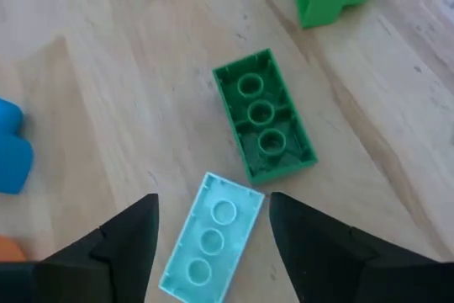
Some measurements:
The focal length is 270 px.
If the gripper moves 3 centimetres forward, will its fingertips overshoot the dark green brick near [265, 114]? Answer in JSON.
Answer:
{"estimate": false}
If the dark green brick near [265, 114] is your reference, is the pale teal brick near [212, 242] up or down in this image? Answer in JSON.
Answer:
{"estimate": "down"}
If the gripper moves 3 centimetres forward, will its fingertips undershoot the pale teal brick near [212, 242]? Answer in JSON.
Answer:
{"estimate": false}
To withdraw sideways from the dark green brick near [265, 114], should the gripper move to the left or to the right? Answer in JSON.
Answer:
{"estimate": "left"}
